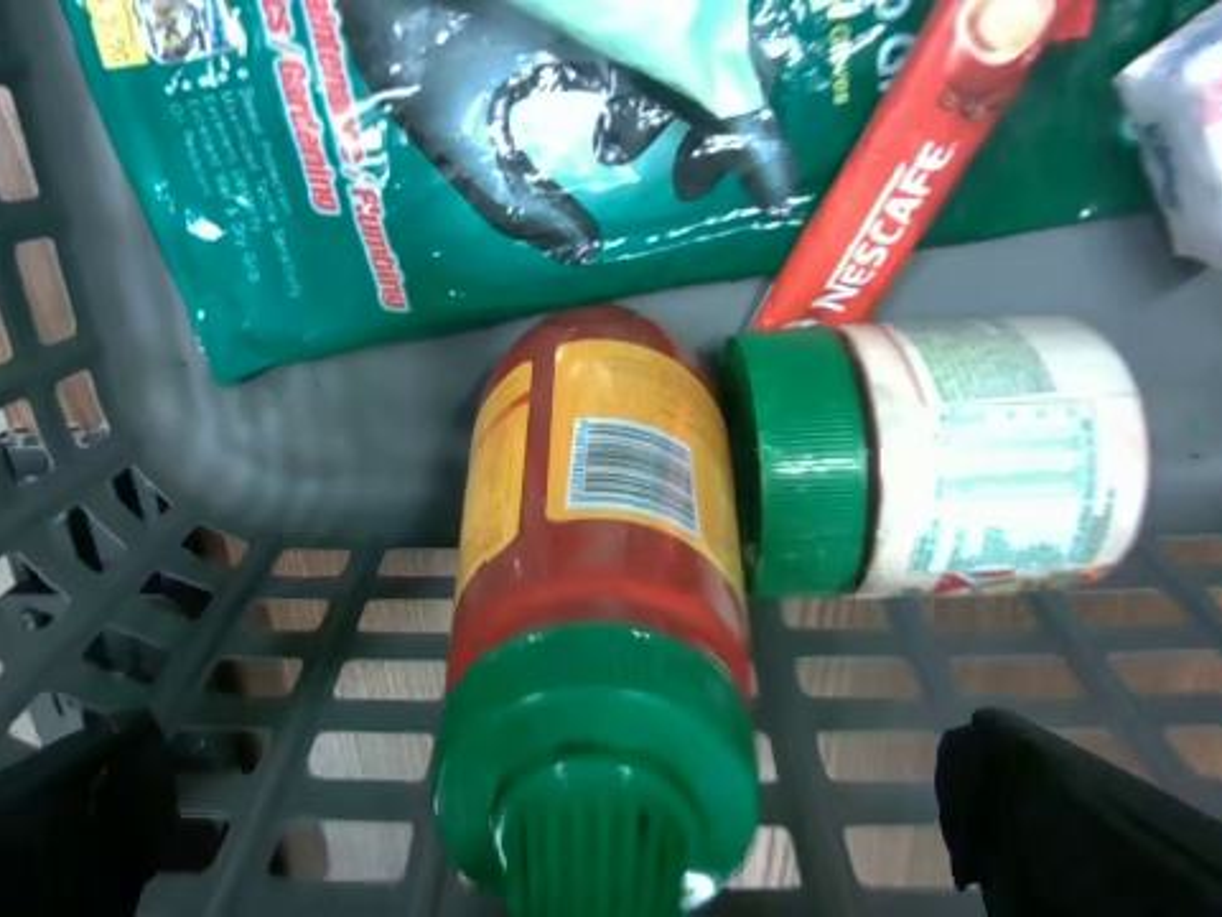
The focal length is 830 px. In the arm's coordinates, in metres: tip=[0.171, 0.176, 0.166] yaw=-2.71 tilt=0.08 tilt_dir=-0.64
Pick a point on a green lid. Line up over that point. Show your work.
Green lid: pixel (798, 416)
Going straight down, the gripper lands at: (567, 688)
Gap right in the image ≈ 0.048 m
Gap up in the image ≈ 0.006 m
Image right, in the arm's axes = (cos(yaw), sin(yaw)) = (cos(-2.71), sin(-2.71)) = (-0.908, -0.418)
Image up, in the arm's axes = (-sin(yaw), cos(yaw)) = (0.418, -0.908)
Move = gap right * image right + gap up * image up = 0.048 * (-0.908, -0.418) + 0.006 * (0.418, -0.908) = (-0.041, -0.026) m
Goal = tip + move = (0.171, 0.176) + (-0.041, -0.026) = (0.130, 0.150) m
Distance to move = sqrt((-0.041)^2 + (-0.026)^2) = 0.049 m
Lined up before the move (within 0.02 m)? 0.049 >= 0.02, so no
